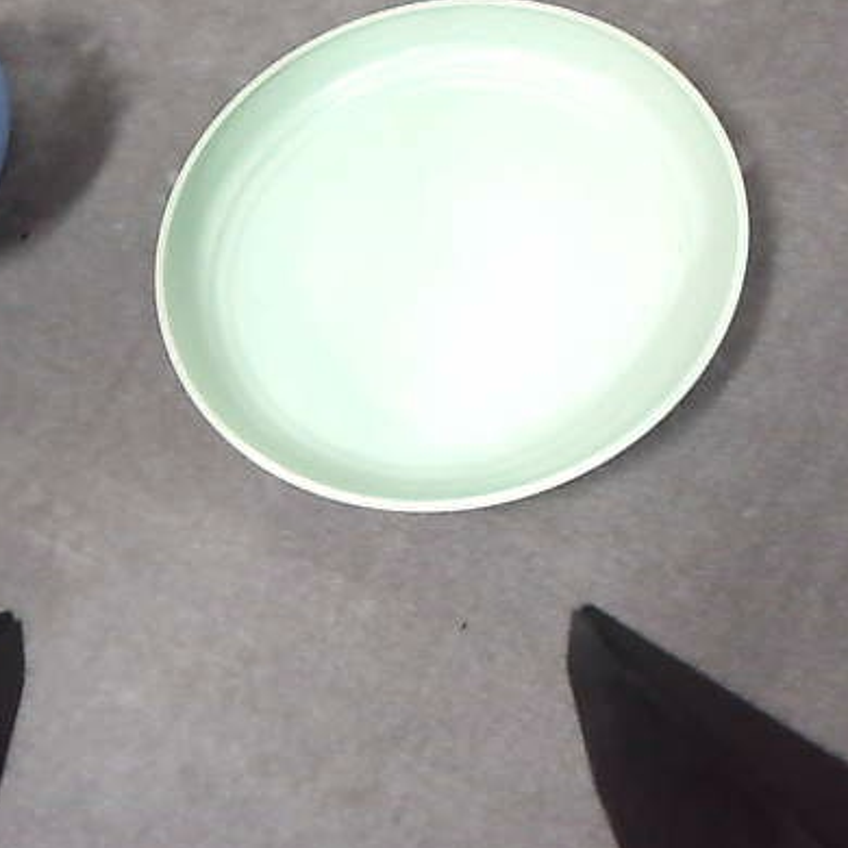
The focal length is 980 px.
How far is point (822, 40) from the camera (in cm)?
35.8
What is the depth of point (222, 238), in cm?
37.4
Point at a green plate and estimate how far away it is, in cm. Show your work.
Pixel: (455, 248)
Endpoints: (157, 255), (746, 255)
Size in pixels = 746 − 157 = 589 px
Actual size ≈ 20.0 cm
Depth = focal length × actual size ÷ size in pixels = 980 × 20.0 ÷ 589 = 33.3 cm
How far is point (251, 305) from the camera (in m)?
0.363
